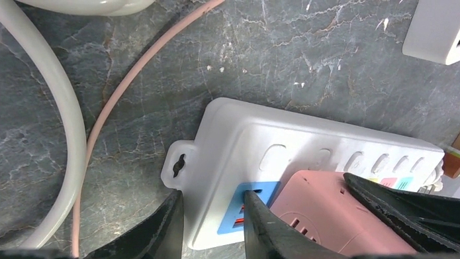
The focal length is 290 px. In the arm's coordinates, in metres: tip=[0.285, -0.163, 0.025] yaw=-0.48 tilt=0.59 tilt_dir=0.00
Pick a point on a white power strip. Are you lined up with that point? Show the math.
White power strip: pixel (258, 142)
Going straight down, the gripper lands at: (213, 195)
Offset right in the picture ≈ 0.021 m
Offset up in the picture ≈ 0.030 m
Picture right, in the arm's axes = (cos(yaw), sin(yaw)) = (cos(-0.48), sin(-0.48)) = (0.887, -0.462)
Picture up, in the arm's axes = (-sin(yaw), cos(yaw)) = (0.462, 0.887)
Move = offset right * picture right + offset up * picture up = 0.021 * (0.887, -0.462) + 0.030 * (0.462, 0.887) = (0.032, 0.017) m
New position = tip + move = (0.285, -0.163) + (0.032, 0.017) = (0.317, -0.146) m
Length of the move = sqrt(0.032^2 + 0.017^2) = 0.036 m
Lined up (within 0.02 m)? 0.036 >= 0.02, so no
